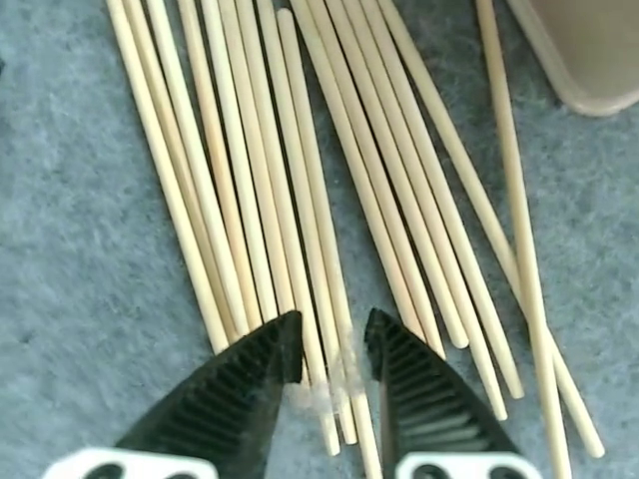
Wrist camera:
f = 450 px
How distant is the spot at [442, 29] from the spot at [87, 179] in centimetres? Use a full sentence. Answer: The distance from the spot at [87, 179] to the spot at [442, 29] is 13.9 cm.
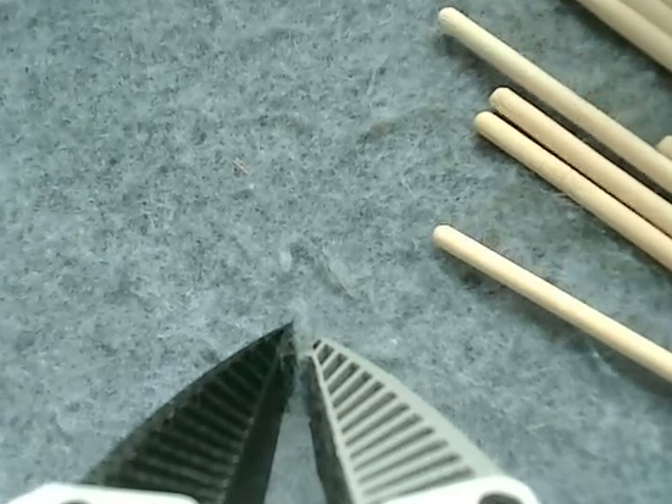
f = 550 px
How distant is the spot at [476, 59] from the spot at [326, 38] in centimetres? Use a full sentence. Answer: The distance from the spot at [326, 38] to the spot at [476, 59] is 4.1 cm.
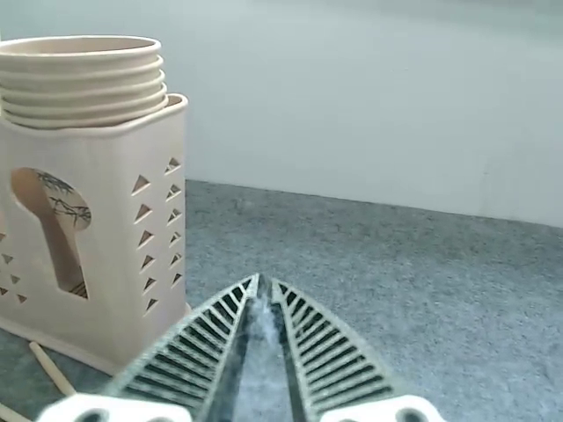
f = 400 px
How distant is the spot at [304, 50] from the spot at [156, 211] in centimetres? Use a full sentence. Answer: The distance from the spot at [156, 211] to the spot at [304, 50] is 27.2 cm.
